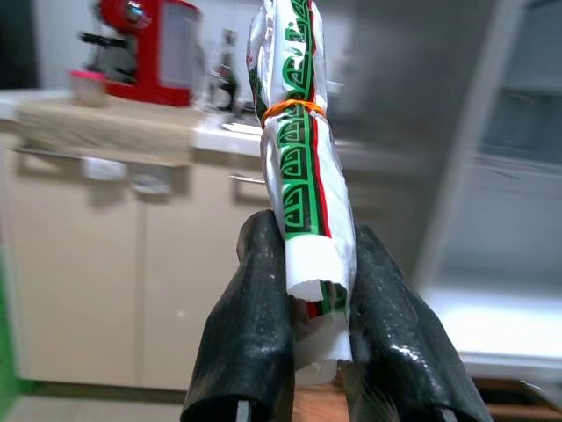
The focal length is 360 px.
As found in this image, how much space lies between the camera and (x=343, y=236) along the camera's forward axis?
6.9 centimetres

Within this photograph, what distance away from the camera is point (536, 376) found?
1.311ft

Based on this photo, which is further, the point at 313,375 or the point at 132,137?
the point at 132,137

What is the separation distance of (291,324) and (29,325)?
1012 millimetres

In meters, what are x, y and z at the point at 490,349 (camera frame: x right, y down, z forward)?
(0.246, 0.166, 0.411)

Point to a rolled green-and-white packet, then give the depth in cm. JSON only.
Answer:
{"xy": [304, 149], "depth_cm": 8.3}

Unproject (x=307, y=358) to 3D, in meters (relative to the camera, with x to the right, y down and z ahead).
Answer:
(0.005, 0.028, 0.065)

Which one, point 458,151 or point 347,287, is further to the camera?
point 458,151

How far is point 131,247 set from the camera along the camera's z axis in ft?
2.552

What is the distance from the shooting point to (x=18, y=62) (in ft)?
3.159

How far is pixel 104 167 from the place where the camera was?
678 millimetres

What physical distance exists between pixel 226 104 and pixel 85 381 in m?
0.841

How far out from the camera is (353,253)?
6.9 centimetres

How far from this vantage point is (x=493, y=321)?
0.461 meters

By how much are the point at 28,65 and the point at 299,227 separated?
1.252 m

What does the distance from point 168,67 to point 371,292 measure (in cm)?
100.9

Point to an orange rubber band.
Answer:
(306, 104)

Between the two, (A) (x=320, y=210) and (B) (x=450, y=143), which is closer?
(A) (x=320, y=210)

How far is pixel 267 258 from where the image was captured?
0.066 metres
